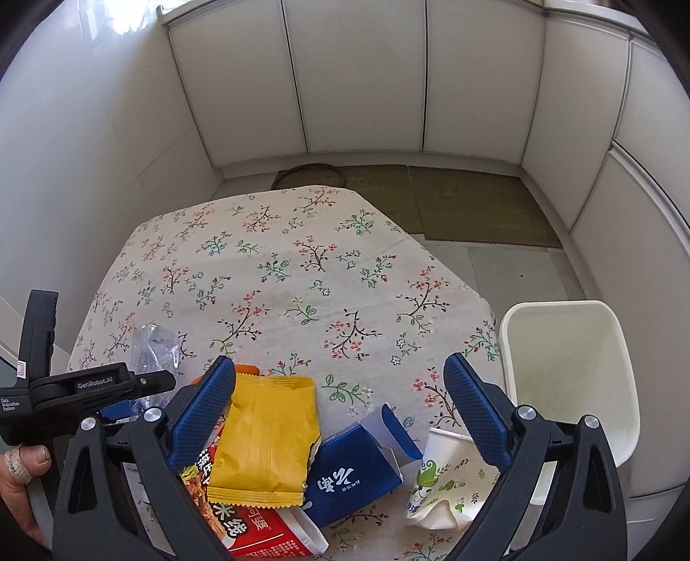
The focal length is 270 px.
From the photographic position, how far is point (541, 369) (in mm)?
322

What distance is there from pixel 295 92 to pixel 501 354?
2.881 feet

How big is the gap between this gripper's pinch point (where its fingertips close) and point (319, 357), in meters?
0.126

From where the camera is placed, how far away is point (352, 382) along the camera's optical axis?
233mm

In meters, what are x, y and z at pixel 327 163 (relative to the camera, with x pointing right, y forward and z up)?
(-0.046, 0.930, 0.462)

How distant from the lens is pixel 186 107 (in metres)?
0.673

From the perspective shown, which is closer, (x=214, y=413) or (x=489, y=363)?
(x=214, y=413)

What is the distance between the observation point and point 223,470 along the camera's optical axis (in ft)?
0.383

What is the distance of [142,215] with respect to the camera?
1.938 feet

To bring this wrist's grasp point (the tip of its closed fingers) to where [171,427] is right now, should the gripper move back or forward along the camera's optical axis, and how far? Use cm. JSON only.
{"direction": "back", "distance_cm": 7.0}

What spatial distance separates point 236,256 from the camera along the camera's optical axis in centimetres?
32.9

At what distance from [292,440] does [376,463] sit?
0.061 meters

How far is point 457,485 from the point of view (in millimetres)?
142

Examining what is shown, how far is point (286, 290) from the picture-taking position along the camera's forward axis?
0.974 ft

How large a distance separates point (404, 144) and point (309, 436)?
0.917 meters

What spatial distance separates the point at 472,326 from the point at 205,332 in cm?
29.6

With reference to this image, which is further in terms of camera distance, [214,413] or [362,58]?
[362,58]

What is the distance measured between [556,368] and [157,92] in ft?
3.980

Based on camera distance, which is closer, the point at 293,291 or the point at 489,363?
the point at 489,363

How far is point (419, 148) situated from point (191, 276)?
0.838 m

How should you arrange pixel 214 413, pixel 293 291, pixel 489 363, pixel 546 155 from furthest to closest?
1. pixel 546 155
2. pixel 293 291
3. pixel 489 363
4. pixel 214 413

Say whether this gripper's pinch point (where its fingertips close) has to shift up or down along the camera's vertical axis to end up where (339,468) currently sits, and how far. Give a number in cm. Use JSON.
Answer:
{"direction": "down", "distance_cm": 9.1}

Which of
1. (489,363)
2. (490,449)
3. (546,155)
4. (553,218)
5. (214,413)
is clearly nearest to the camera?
(490,449)

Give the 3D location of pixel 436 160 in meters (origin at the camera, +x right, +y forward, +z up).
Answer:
(0.359, 0.865, 0.467)

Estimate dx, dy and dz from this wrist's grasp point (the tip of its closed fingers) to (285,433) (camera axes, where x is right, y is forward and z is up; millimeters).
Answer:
(-36, 22, -59)

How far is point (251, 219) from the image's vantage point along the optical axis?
371mm

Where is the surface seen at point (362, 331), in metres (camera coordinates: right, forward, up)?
(0.023, 0.264, -0.045)
